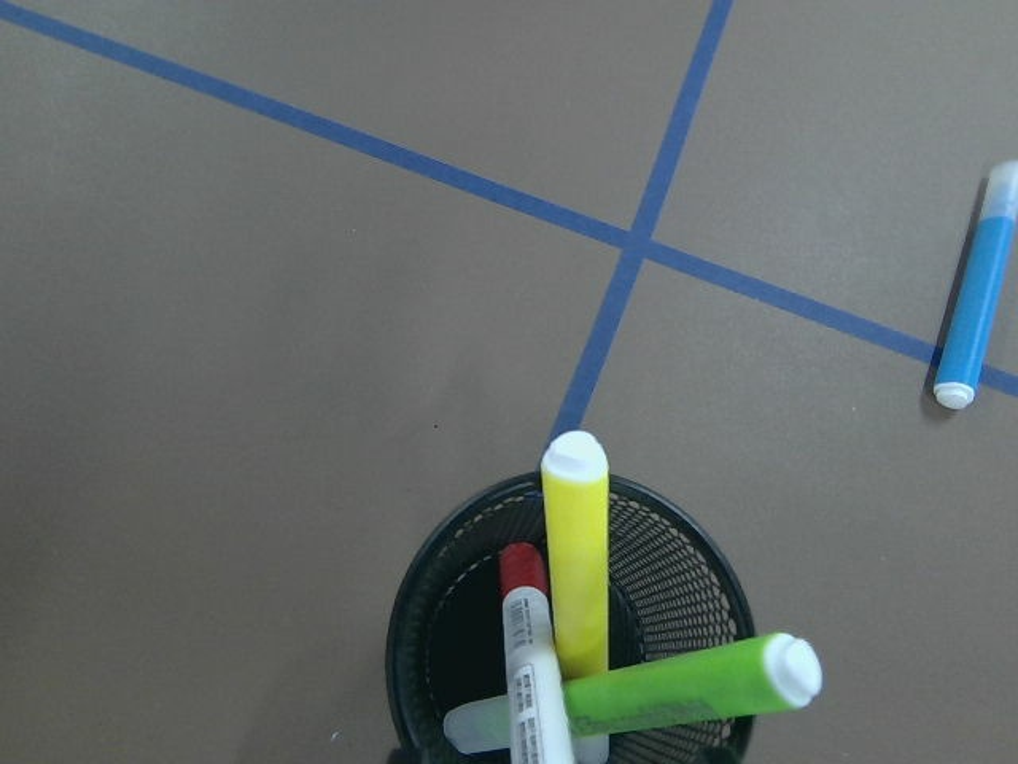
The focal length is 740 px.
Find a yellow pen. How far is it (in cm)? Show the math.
Location: (575, 465)
Endpoints: (549, 555), (606, 555)
Span in pixels = 606 − 549 = 57 px
Real span ≈ 1.4 cm
Distance = focal length × real span ÷ span in pixels = 740 × 1.4 ÷ 57 = 18.2 cm
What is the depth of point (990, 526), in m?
0.296
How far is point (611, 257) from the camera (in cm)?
32.7
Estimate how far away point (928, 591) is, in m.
0.285
